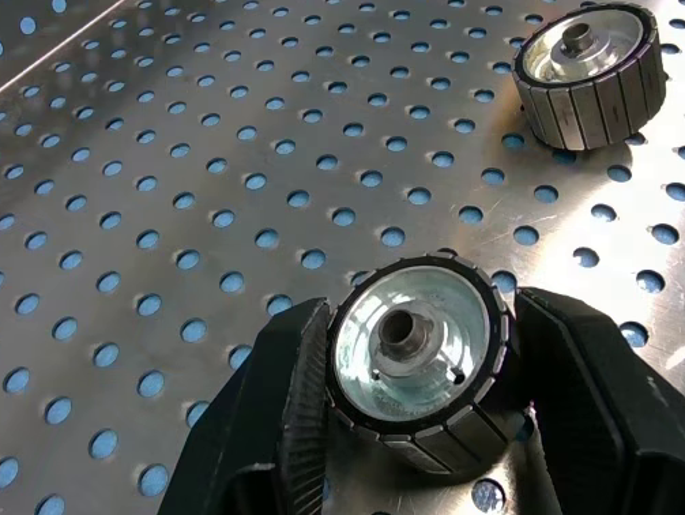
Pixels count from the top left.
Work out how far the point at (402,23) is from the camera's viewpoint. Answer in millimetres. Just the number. 205
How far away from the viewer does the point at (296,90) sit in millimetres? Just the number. 191
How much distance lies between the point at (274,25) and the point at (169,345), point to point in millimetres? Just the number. 142
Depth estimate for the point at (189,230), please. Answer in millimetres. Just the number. 161
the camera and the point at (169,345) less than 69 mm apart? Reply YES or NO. NO
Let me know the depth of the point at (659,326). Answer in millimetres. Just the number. 117
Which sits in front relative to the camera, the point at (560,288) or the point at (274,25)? point at (560,288)
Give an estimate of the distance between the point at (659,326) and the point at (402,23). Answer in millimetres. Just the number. 146
